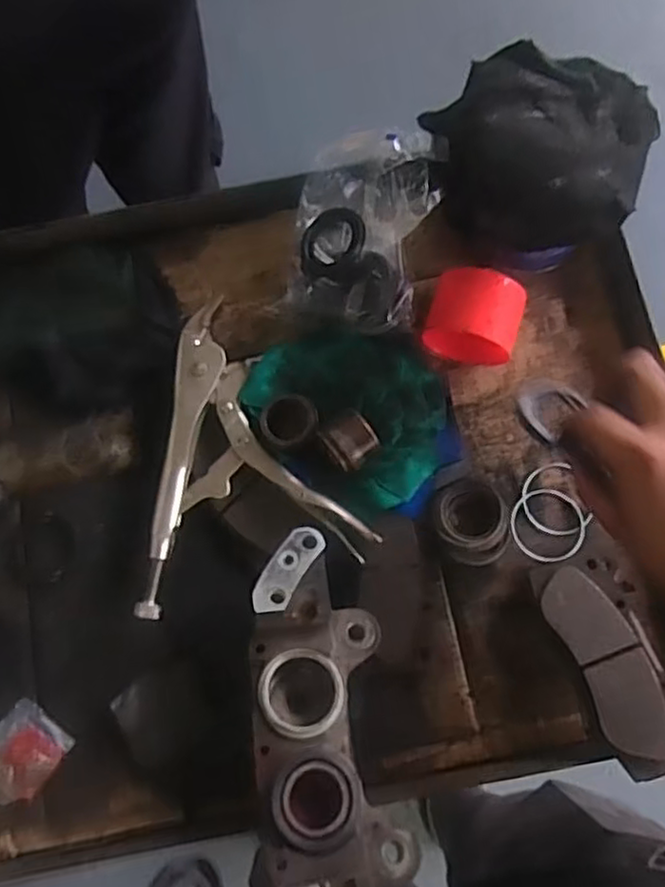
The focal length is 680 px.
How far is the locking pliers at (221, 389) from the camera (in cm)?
49.8
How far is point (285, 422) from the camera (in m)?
0.486
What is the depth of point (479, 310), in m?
0.474
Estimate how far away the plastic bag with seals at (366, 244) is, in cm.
50.5
